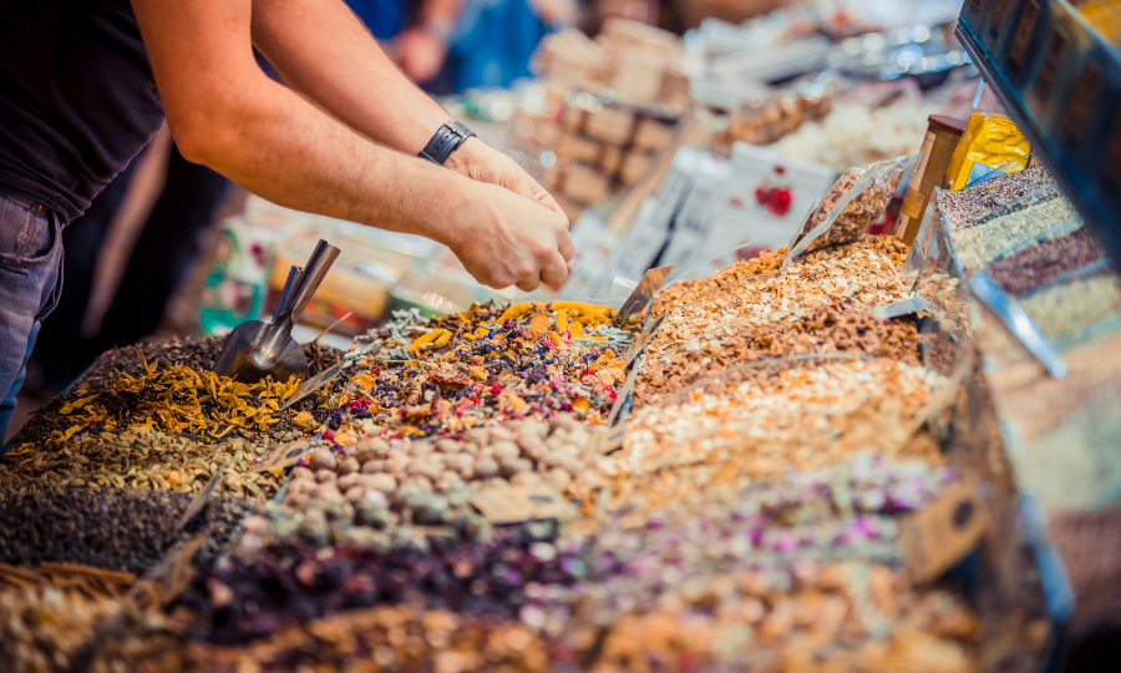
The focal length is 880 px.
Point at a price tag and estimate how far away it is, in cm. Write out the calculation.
Pixel: (521, 504)
Edge pixels: (471, 502), (572, 506)
Apparent span = sqrt((572 - 471)**2 + (506 - 502)**2) = 101 px
Actual span ~ 8.8 cm
Distance from the camera = focal length * actual span / apparent span = 880 * 8.8 / 101 = 76.7 cm
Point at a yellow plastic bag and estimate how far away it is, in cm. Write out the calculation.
Pixel: (988, 148)
Edge pixels: (945, 173), (1019, 131)
Apparent span = sqrt((1019 - 945)**2 + (173 - 131)**2) = 85 px
Actual span ~ 10.6 cm
Distance from the camera = focal length * actual span / apparent span = 880 * 10.6 / 85 = 109.7 cm
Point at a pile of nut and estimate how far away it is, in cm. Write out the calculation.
Pixel: (449, 461)
Edge pixels: (289, 484), (588, 444)
Apparent span = sqrt((588 - 289)**2 + (484 - 444)**2) = 302 px
Actual span ~ 29.1 cm
Distance from the camera = focal length * actual span / apparent span = 880 * 29.1 / 302 = 84.8 cm
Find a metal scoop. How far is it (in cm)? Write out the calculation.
Pixel: (275, 335)
Edge pixels: (239, 380), (334, 247)
Apparent span = sqrt((334 - 239)**2 + (380 - 247)**2) = 163 px
Actual span ~ 21.4 cm
Distance from the camera = focal length * actual span / apparent span = 880 * 21.4 / 163 = 115.5 cm
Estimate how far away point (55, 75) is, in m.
0.99
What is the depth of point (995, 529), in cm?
59.1
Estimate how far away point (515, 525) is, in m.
0.75
